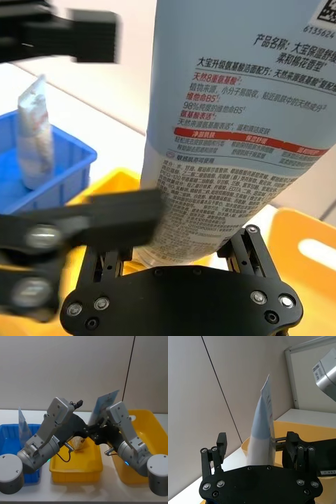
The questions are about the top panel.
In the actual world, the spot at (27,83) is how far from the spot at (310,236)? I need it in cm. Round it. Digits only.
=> 67
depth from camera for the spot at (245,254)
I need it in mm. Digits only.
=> 139
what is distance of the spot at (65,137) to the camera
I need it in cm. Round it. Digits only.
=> 44
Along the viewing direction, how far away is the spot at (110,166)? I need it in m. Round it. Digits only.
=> 0.52
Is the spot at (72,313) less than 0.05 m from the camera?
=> No
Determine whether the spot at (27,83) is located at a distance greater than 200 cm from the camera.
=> No
